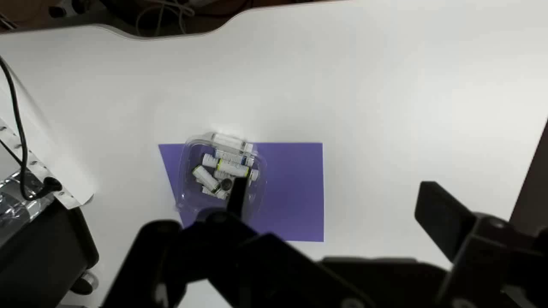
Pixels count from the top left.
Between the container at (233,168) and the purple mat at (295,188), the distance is 143 millimetres.
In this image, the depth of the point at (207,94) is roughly 558 millimetres.
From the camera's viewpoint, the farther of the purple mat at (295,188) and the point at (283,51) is the purple mat at (295,188).
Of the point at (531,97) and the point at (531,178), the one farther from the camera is the point at (531,178).
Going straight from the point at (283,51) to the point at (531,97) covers 400 millimetres.
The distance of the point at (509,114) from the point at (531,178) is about 211 millimetres.
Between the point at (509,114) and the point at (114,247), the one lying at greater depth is the point at (114,247).
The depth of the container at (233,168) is 581 millimetres.
